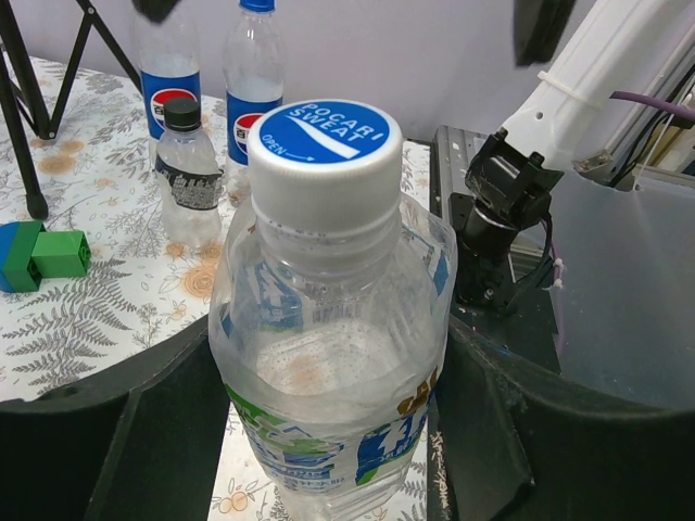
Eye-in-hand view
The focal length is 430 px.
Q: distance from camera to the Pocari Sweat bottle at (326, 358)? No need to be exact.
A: The Pocari Sweat bottle at (326, 358) lies at roughly 9 cm from the camera.
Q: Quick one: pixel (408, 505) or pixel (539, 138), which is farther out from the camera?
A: Of pixel (539, 138) and pixel (408, 505), the camera is farther from pixel (539, 138).
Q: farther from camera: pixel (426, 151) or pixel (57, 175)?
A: Of the two, pixel (426, 151) and pixel (57, 175), the farther is pixel (426, 151).
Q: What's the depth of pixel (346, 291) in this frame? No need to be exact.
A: The camera sees pixel (346, 291) at a depth of 9 cm.
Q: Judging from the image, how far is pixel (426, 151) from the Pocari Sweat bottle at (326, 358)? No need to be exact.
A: The real-world distance between pixel (426, 151) and the Pocari Sweat bottle at (326, 358) is approximately 64 cm.
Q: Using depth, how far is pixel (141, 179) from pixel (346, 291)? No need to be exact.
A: From pixel (141, 179) to pixel (346, 291) it is 51 cm.
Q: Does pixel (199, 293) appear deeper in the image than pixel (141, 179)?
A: no
